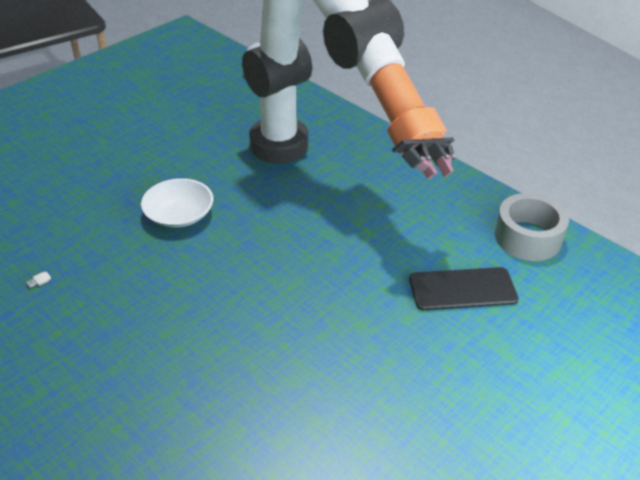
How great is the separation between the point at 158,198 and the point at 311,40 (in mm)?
2418

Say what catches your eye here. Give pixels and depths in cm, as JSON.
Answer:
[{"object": "bowl", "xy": [177, 202], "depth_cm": 122.7}]

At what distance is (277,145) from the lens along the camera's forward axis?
1.294 metres

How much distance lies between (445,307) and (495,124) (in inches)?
81.58

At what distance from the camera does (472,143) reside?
9.513 ft

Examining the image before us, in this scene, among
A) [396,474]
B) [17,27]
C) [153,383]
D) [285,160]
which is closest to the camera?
[396,474]

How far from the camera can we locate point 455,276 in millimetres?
1107

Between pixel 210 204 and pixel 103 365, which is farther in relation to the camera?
pixel 210 204

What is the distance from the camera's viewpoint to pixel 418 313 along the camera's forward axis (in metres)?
1.064

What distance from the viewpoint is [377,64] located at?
1.038 meters

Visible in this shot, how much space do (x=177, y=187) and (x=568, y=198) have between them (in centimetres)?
180.7

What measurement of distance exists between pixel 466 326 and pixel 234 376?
0.324 metres

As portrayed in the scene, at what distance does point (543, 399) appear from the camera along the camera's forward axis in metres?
0.961

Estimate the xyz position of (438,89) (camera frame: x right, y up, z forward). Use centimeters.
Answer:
(49.5, 62.9, 318.1)

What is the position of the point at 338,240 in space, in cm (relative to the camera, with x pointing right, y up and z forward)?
(2.9, -0.1, 117.3)

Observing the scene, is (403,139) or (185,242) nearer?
(403,139)

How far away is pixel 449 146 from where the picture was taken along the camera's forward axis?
41.43 inches

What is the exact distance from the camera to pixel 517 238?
1129mm
